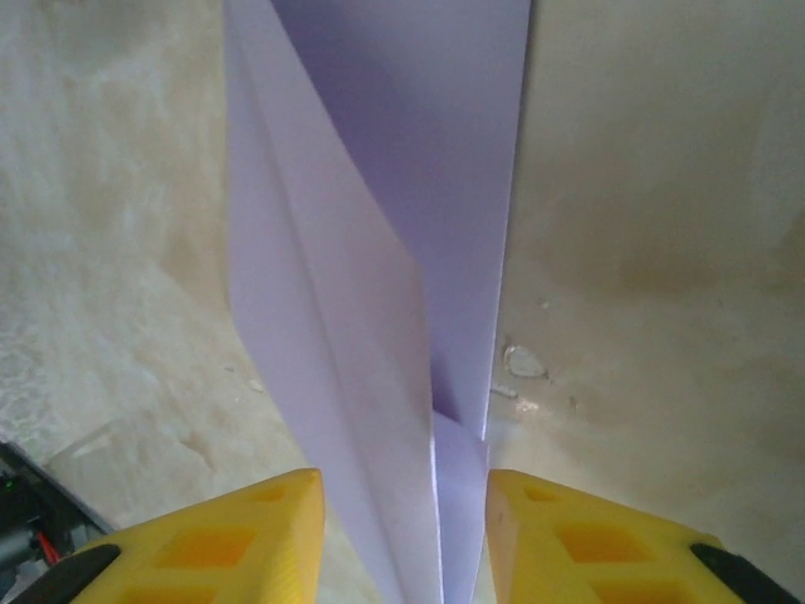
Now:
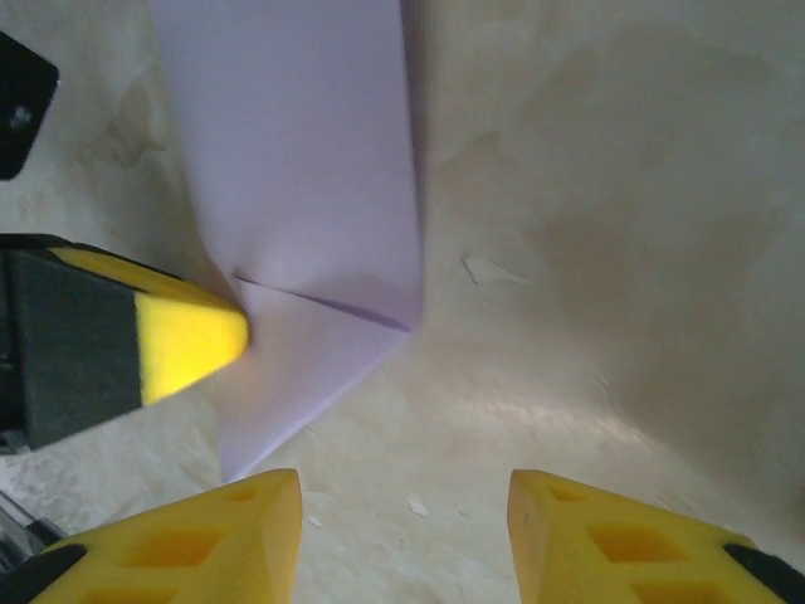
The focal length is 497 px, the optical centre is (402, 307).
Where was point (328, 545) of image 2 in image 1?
[269, 411]
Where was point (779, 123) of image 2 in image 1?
out of view
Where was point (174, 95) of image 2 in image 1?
out of view
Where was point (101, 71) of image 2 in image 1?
out of view
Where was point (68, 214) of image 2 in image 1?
[31, 76]
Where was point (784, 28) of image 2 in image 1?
out of view
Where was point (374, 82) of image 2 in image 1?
out of view
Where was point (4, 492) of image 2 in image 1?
out of view
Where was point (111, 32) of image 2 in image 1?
out of view
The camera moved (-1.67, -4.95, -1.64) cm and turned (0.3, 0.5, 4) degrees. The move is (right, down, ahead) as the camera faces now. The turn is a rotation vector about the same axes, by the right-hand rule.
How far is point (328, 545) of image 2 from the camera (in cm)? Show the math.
In image 1: (269, 411)
Lens distortion: small
Corrected for the turn = (269, 411) rotated by (-0.3, -0.5, -4) degrees = (272, 423)
Parallax in y = 423 - 545 = -122 px
Pixels from centre = 423 - 307 = 116 px
Depth = (focal length * move down - pixels from centre * move ahead) / parallax = (497 * (-4.95) - 116 * (-1.64)) / (-122) = (-2460.15 - (-190.24)) / (-122) = -2269.91 / (-122) = 18.6 cm
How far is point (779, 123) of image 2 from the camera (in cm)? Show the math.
In image 1: out of view, so can't triangulate
Estimated depth ≈ 7.8 cm
